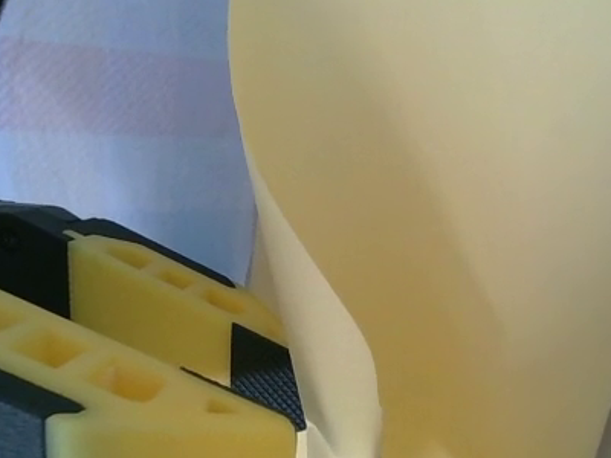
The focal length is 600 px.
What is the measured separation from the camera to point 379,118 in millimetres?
107

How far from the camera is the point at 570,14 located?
0.078 m

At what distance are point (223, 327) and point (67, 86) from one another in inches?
6.31

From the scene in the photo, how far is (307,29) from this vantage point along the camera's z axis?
0.122 m

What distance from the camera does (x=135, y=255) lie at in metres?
0.142

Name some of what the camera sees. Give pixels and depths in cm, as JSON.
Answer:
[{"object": "paper", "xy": [500, 214], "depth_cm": 8.8}]

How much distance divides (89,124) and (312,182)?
0.136 metres

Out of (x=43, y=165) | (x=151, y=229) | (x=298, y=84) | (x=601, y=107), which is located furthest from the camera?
(x=43, y=165)

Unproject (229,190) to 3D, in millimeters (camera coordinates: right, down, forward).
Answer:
(-19, -10, 155)

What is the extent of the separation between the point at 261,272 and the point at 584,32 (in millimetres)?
91

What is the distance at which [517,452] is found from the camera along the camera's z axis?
88 mm

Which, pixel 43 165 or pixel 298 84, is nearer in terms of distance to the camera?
pixel 298 84

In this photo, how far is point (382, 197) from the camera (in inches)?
4.25

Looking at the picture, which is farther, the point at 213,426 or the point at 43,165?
the point at 43,165

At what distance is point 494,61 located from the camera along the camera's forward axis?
0.287 feet

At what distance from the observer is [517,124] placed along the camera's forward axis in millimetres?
85

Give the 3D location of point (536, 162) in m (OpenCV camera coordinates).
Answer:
(0.033, -0.009, 0.083)

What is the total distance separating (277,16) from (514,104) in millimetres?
63
